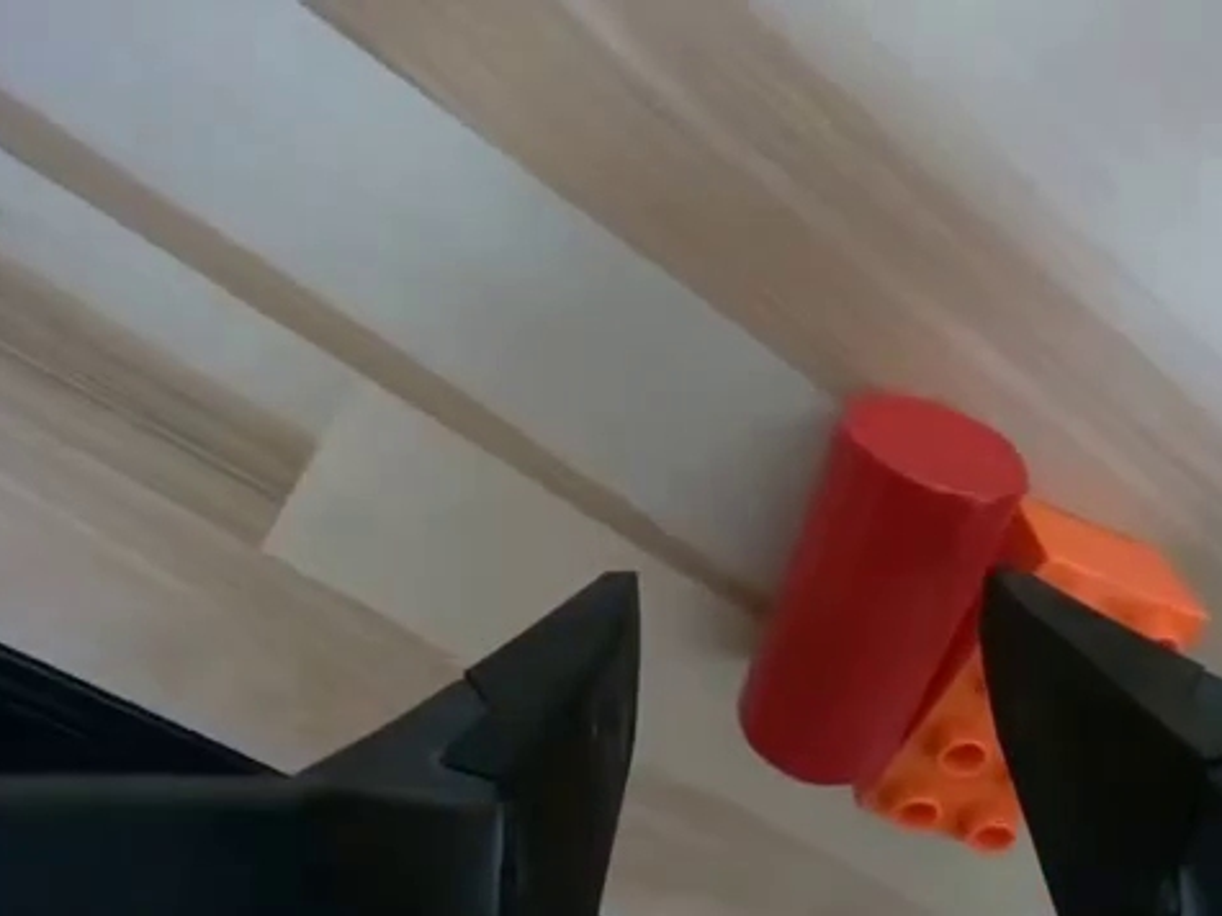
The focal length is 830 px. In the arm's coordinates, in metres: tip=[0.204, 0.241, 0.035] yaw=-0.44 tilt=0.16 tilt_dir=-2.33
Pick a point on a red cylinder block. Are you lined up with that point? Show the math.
Red cylinder block: pixel (922, 487)
Where the gripper would land: (797, 498)
Error right in the image ~ 0.016 m
Error up in the image ~ 0.011 m
Image right, in the arm's axes = (cos(yaw), sin(yaw)) = (cos(-0.44), sin(-0.44)) = (0.905, -0.426)
Image up, in the arm's axes = (-sin(yaw), cos(yaw)) = (0.426, 0.905)
Move = error right * image right + error up * image up = 0.016 * (0.905, -0.426) + 0.011 * (0.426, 0.905) = (0.019, 0.003) m
Goal = tip + move = (0.204, 0.241) + (0.019, 0.003) = (0.223, 0.244) m
Length of the move = sqrt(0.019**2 + 0.003**2) = 0.019 m
Lined up (within 0.02 m)? 0.019 < 0.02, so yes
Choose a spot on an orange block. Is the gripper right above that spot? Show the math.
Orange block: pixel (945, 793)
Where the gripper would land: (797, 498)
Error right in the image ~ 0.029 m
Error up in the image ~ -0.054 m
Image right, in the arm's axes = (cos(yaw), sin(yaw)) = (cos(-0.44), sin(-0.44)) = (0.905, -0.426)
Image up, in the arm's axes = (-sin(yaw), cos(yaw)) = (0.426, 0.905)
Move = error right * image right + error up * image up = 0.029 * (0.905, -0.426) + (-0.054) * (0.426, 0.905) = (0.003, -0.061) m
Goal = tip + move = (0.204, 0.241) + (0.003, -0.061) = (0.207, 0.180) m
Length of the move = sqrt(0.003**2 + (-0.061)**2) = 0.061 m
Lined up (within 0.02 m)? 0.061 >= 0.02, so no
